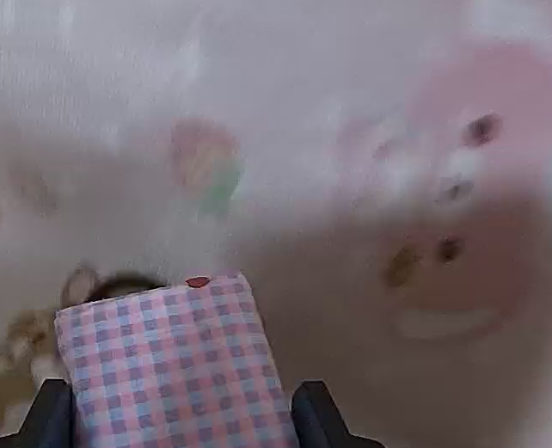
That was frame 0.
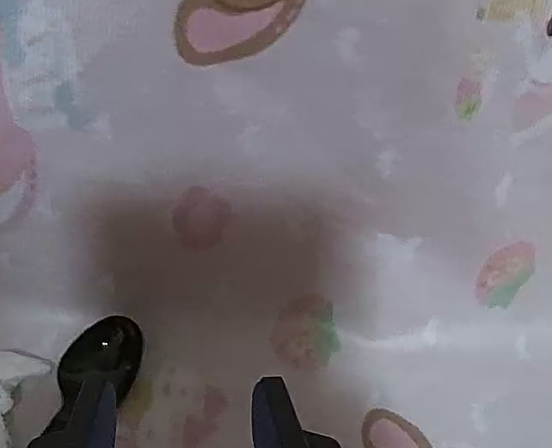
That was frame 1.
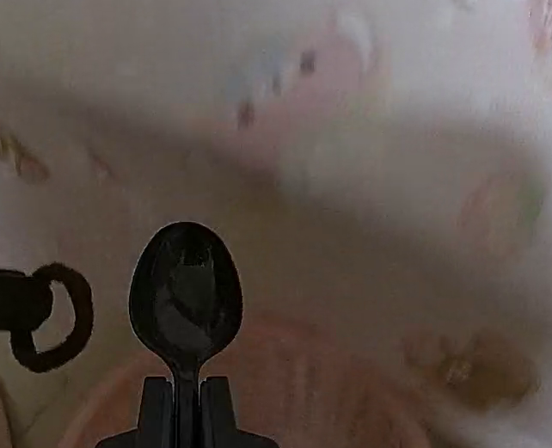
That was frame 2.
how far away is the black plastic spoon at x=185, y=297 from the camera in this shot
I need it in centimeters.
13.4 centimetres.

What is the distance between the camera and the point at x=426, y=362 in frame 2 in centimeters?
18.6 centimetres.

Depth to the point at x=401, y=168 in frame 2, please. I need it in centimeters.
13.7 centimetres.

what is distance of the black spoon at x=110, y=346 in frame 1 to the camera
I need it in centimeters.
18.0 centimetres.

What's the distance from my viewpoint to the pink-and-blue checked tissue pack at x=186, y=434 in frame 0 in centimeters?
11.0 centimetres.

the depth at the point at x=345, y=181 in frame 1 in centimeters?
16.2 centimetres.

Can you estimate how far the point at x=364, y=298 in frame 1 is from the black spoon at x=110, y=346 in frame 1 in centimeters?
9.4 centimetres.

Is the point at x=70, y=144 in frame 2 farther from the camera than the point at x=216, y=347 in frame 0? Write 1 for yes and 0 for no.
1

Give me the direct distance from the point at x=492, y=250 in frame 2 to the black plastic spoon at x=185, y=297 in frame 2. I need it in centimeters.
7.9 centimetres.

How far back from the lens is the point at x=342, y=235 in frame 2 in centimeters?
14.0 centimetres.

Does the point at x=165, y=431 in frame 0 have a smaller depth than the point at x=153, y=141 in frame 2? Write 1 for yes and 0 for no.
1

